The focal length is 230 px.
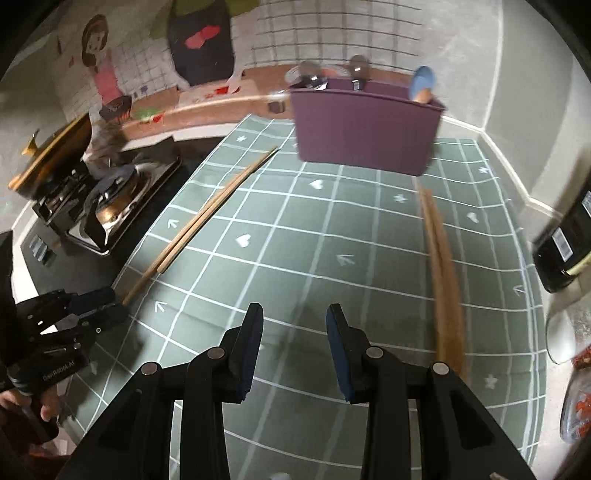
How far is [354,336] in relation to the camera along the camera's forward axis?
88mm

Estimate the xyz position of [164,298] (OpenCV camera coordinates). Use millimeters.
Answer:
(-123, 45, 187)

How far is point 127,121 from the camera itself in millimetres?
462

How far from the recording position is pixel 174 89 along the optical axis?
0.373 m

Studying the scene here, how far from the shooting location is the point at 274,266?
200mm

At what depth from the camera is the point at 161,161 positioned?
309 mm

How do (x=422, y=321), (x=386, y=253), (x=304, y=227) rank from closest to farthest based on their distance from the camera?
(x=422, y=321), (x=386, y=253), (x=304, y=227)

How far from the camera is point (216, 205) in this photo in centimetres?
25.1

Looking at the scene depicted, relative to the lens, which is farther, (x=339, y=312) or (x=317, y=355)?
(x=317, y=355)

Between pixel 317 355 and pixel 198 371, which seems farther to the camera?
pixel 317 355

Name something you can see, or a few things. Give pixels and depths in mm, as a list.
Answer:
- purple utensil holder (366, 129): 232 mm

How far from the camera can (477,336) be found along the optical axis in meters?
0.136

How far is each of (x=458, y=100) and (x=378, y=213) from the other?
29.1cm

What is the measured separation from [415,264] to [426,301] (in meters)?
0.038

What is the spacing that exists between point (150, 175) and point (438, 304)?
1.438 feet

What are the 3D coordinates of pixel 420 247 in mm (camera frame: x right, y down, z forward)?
(123, -2, 197)

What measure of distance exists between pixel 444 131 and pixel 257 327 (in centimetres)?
42.2

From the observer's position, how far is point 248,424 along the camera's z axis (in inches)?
4.79
